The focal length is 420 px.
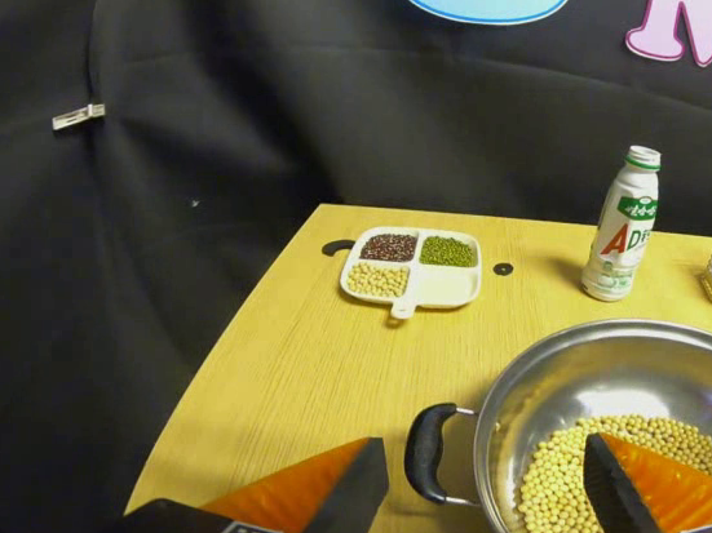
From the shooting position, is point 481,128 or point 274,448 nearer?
point 274,448

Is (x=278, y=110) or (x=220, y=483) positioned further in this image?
(x=278, y=110)

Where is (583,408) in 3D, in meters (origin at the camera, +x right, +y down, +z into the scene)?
(0.173, 0.134, 0.276)

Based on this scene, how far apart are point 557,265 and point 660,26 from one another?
0.504 meters

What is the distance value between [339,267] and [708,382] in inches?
16.71

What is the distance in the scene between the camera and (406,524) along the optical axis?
23.0cm

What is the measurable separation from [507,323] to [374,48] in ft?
1.575

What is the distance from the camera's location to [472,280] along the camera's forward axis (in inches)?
17.56

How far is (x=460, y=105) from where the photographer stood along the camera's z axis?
579mm

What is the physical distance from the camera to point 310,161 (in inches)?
25.68

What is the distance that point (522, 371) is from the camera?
256 millimetres

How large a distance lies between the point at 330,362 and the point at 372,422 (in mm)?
83

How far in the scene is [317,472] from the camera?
0.400 ft

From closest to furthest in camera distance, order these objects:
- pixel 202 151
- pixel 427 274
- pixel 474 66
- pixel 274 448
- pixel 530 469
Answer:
pixel 530 469 < pixel 274 448 < pixel 427 274 < pixel 474 66 < pixel 202 151

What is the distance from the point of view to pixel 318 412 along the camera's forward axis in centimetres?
32.6

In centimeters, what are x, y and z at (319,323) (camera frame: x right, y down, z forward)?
(-3.9, 6.6, 42.5)

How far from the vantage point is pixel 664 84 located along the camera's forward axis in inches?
19.26

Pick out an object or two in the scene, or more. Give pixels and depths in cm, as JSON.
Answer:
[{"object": "wooden table", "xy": [305, 364], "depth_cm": 37.6}, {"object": "steel pot", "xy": [641, 371], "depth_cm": 27.2}]
